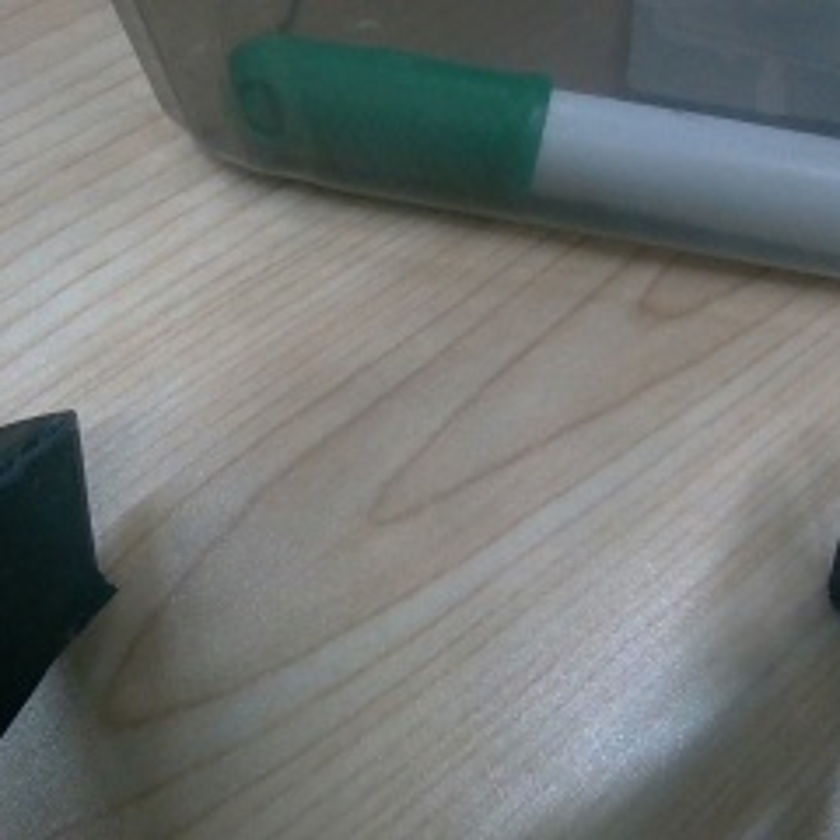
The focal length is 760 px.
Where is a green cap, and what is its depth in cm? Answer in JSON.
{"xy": [393, 120], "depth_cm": 10.2}
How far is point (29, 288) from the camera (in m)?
0.116
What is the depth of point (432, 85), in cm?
10.0
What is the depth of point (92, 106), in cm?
13.2
